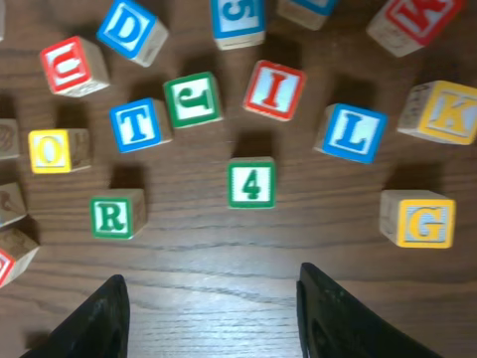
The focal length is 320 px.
If the red-bordered cube at x=276, y=86 started tipping sideways toward the blue-lettered block at x=351, y=133, which side of the red-bordered cube at x=276, y=86, right or left as the camera sees it, would need a brace? right
In which direction, rightward or leftward from the camera, would a sideways sweep of the blue-lettered block at x=351, y=133 bring it into contact with the red-bordered cube at x=276, y=86? leftward
If the green block at x=192, y=89 is struck on the side facing toward the wooden block at x=417, y=214, which way does it get knocked from the camera's view, left or right? left
Would the blue-lettered block at x=351, y=133 have a bigger row number than the wooden block at x=417, y=214 in an image array where row 0 is the top? no
Between saying the wooden block at x=417, y=214 is on the photo's right and saying it is on the photo's left, which is accurate, the second or the first? the first
